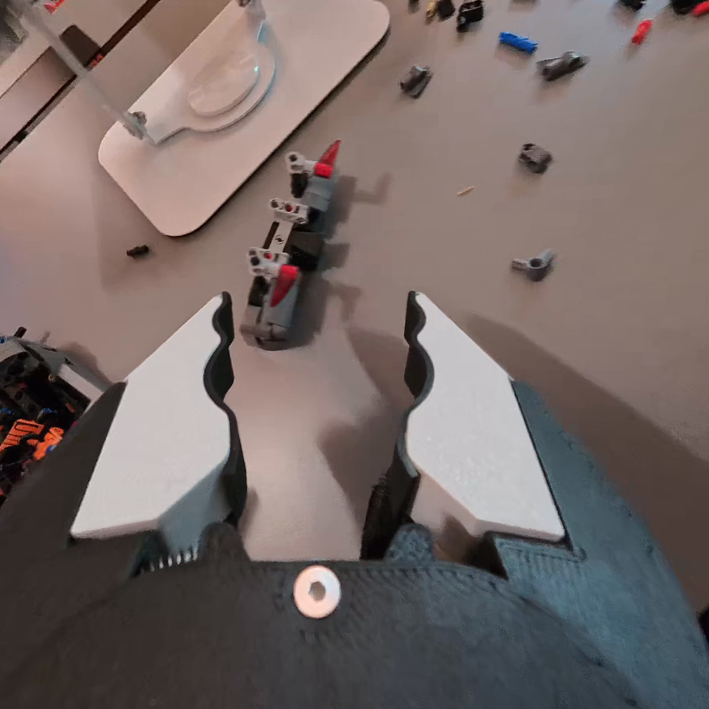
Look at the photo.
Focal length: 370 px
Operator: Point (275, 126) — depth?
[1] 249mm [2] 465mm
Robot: [1]
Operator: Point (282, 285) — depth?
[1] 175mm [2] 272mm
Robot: [1]
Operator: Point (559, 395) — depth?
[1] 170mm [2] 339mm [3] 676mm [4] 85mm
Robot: [1]
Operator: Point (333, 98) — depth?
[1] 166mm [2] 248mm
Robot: [2]
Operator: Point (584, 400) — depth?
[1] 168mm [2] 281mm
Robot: [1]
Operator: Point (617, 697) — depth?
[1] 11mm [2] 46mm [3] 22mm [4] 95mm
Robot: [2]
